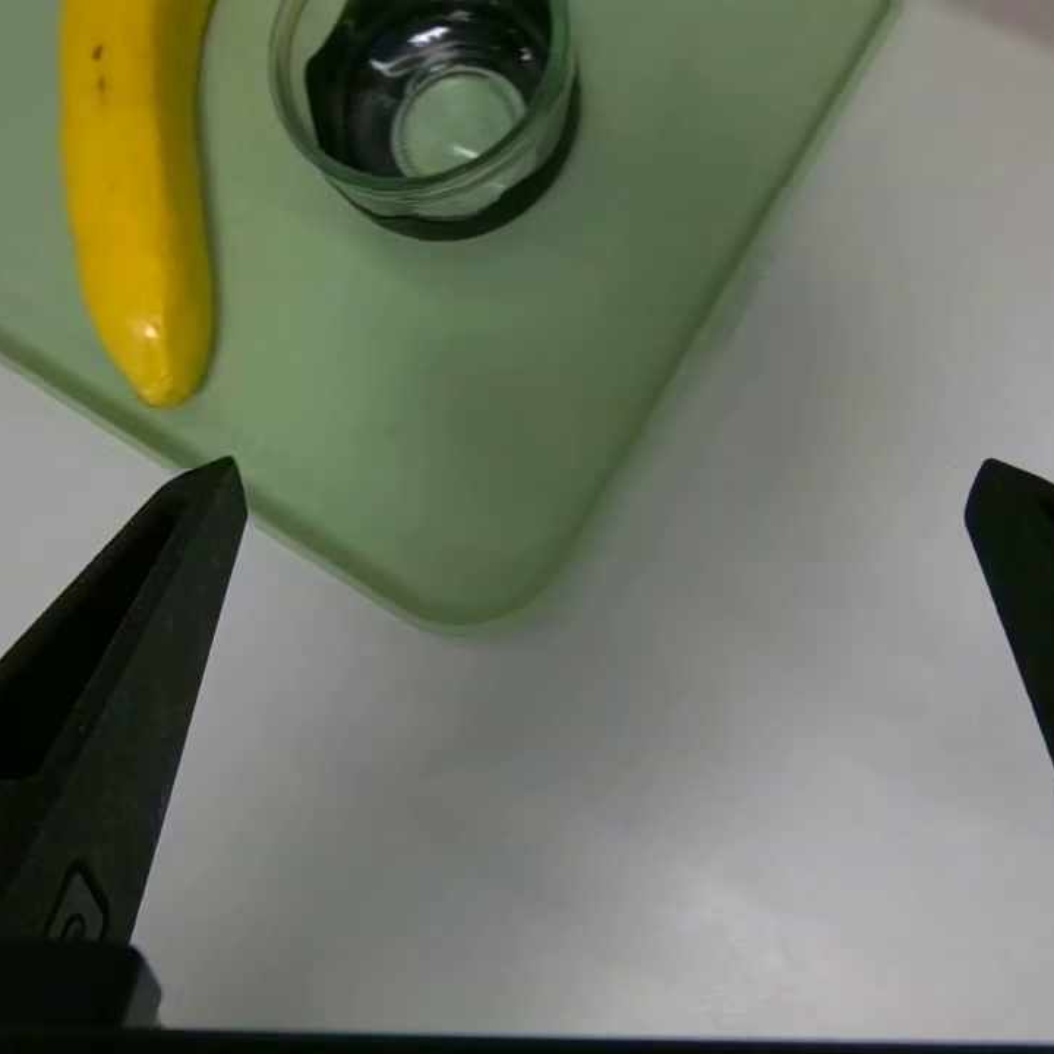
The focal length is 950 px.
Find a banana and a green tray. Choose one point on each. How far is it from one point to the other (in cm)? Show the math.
Banana: at (111, 136), depth ≈ 26.1 cm
Green tray: at (436, 382), depth ≈ 28.1 cm
Offset across the image ≈ 11.0 cm
Depth offset = 28.1 - 26.1 = 2.0 cm
Distance = √(offset across the image² + depth offset²) = √(11.0² + 2.0²) = 11.2 cm
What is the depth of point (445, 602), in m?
0.28
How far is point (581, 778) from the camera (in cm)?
26.9
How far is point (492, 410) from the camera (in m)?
0.28
